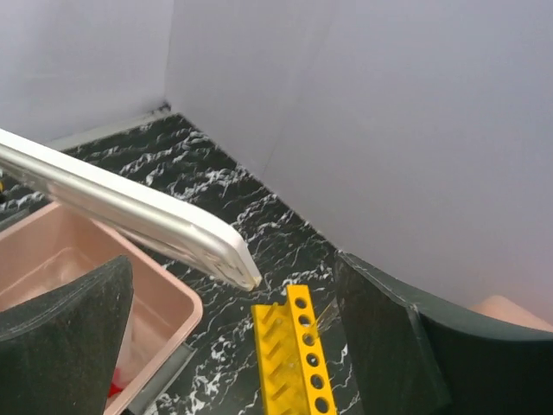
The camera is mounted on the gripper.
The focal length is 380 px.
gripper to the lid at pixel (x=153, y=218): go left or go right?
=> Left
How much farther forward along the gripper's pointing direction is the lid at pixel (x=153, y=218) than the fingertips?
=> ~64 mm
